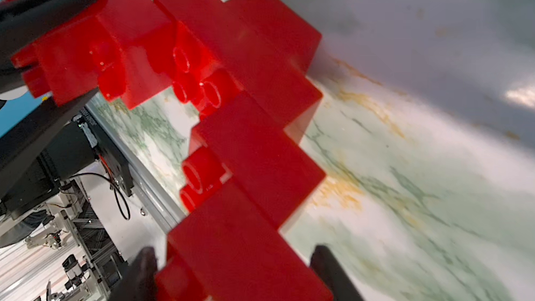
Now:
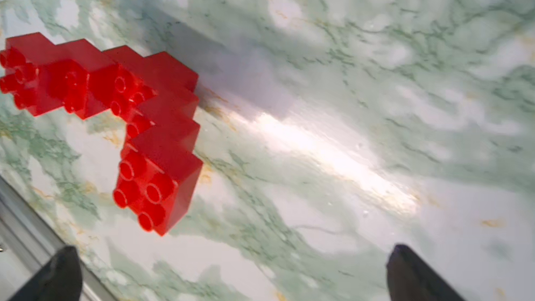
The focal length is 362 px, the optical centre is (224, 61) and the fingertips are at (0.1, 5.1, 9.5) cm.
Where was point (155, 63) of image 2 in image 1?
[242, 14]
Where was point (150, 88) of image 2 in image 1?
[229, 74]
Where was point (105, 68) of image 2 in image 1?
[158, 30]
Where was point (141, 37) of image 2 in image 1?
out of view
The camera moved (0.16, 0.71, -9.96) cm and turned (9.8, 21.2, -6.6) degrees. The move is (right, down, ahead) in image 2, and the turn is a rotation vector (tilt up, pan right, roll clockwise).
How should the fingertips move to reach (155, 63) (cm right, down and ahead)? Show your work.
Match in image 1: (242, 14)
Lens distortion: small
Without the rotation = (242, 14) rotated by (-9.8, -21.2, 6.6) degrees = (106, 70)
Shift in x = 106 − 155 = -49 px
Pixels from centre = 106 − 224 = -118 px
Depth = (focal length × move right − pixels from centre × move ahead) / shift = (362 × 0.16 − (-118) × (-9.96)) / (-49) = (57.92 − 1175.28) / (-49) = -1117.36 / (-49) = 22.8 cm
Right of the camera = (x − centre x) × depth / focal length = (155 − 224) × 22.8 / 362 = -4.3 cm
Down from the camera = (y − centre y) × depth / focal length = (63 − 61) × 22.8 / 362 = 0.1 cm
Offset = (right, down, depth) − fingertips = (-4.3, 0.1, 22.8) − (0.1, 5.1, 9.5) = (-4.4, -5.0, 13.3) cm
If I closed now, would that point be between the fingertips? no
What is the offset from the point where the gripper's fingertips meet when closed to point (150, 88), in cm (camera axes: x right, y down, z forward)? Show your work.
Match in image 1: (229, 74)
Lens distortion: small
Without the rotation = (229, 74) rotated by (-9.8, -21.2, 6.6) degrees = (82, 133)
Shift in x = 82 − 150 = -68 px
Pixels from centre = 82 − 224 = -142 px
Depth = (focal length × move right − pixels from centre × move ahead) / shift = (362 × 0.16 − (-142) × (-9.96)) / (-68) = (57.92 − 1414.32) / (-68) = -1356.4 / (-68) = 19.9 cm
Right of the camera = (x − centre x) × depth / focal length = (150 − 224) × 19.9 / 362 = -4.1 cm
Down from the camera = (y − centre y) × depth / focal length = (88 − 61) × 19.9 / 362 = 1.5 cm
Offset = (right, down, depth) − fingertips = (-4.1, 1.5, 19.9) − (0.1, 5.1, 9.5) = (-4.2, -3.6, 10.4) cm
If I closed now, would that point be between the fingertips? no
